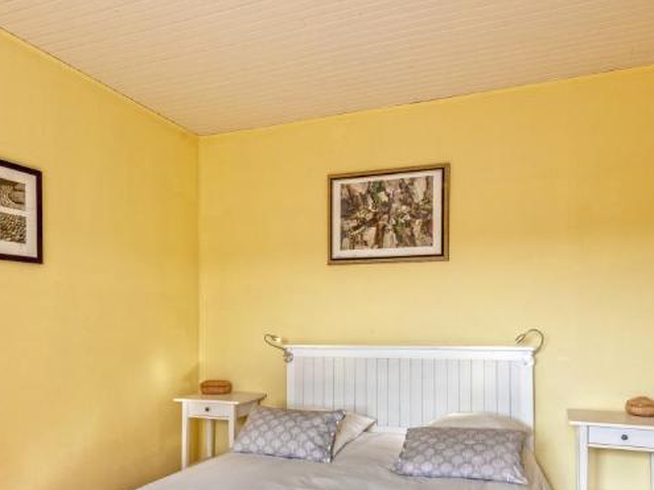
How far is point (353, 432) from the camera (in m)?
3.23
